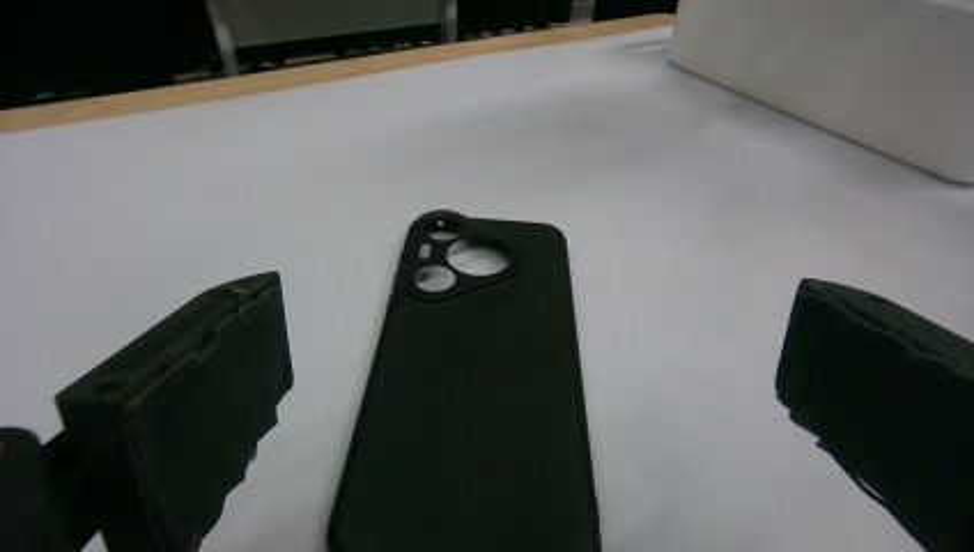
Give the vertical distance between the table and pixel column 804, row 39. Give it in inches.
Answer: 2.2 inches.
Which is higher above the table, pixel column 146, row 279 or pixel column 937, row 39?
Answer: Pixel column 937, row 39.
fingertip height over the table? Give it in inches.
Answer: 3.2 inches.
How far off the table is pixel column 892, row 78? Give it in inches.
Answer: 2.0 inches.
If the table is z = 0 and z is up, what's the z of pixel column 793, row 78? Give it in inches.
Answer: 1.1 inches.
